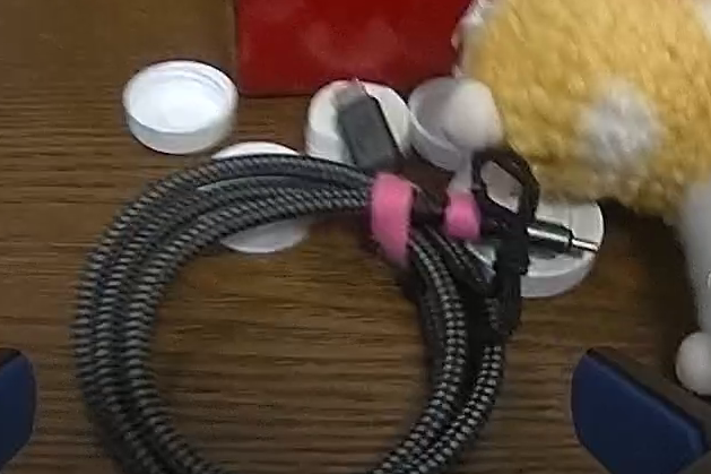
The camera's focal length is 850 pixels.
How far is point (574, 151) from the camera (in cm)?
18.0
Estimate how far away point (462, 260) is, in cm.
18.3
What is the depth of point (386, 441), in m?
0.17
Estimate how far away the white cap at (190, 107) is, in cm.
22.8
